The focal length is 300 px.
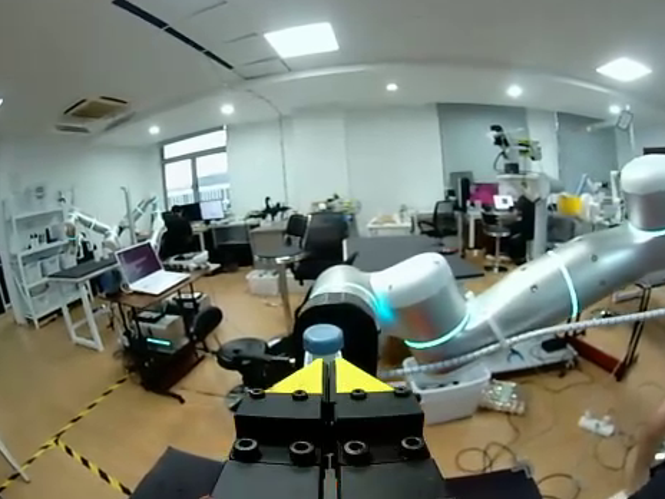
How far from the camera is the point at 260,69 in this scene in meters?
2.908

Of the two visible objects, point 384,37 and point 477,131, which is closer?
point 384,37

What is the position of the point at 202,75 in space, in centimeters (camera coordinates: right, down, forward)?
(-142.7, -192.7, 274.2)

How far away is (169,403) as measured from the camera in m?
1.575

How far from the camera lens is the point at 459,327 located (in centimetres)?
35.5

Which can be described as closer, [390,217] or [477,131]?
[390,217]

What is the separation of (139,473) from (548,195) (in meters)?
2.747

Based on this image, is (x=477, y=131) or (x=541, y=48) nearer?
(x=541, y=48)

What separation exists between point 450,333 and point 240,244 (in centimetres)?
480.9

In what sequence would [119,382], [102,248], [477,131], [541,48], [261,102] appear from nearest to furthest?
[119,382] < [541,48] < [102,248] < [261,102] < [477,131]

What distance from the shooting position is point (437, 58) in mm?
2794

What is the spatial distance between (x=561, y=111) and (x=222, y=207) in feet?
21.431

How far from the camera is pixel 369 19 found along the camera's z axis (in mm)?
2005

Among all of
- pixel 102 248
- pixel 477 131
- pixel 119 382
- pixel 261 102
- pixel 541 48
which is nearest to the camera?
pixel 119 382

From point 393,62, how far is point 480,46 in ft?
3.316

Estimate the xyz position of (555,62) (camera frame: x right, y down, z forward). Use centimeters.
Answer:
(258.9, -214.9, 229.1)

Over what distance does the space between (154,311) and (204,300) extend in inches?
19.04

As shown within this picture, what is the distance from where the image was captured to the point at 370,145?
4741mm

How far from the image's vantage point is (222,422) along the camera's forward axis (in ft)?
4.813

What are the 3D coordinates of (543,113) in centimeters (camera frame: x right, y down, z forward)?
(388.1, -246.4, 416.9)

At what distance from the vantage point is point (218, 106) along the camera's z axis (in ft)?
12.164

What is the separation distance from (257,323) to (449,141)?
13.330 feet

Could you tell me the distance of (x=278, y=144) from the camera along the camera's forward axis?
16.035 ft
